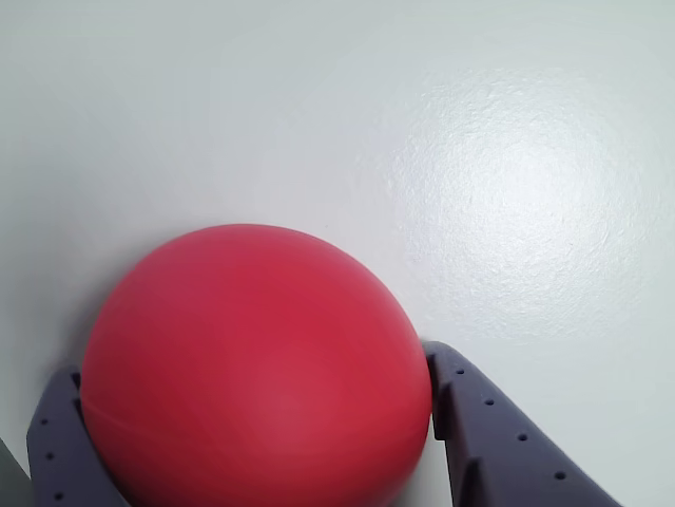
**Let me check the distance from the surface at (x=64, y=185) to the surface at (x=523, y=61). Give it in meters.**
0.12 meters.

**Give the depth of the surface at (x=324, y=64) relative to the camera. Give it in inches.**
5 inches.

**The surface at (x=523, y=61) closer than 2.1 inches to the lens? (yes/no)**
No.

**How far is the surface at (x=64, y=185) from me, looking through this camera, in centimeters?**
13 centimeters.

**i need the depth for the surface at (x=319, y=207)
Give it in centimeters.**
13 centimeters.

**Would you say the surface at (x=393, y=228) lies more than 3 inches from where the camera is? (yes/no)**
Yes.

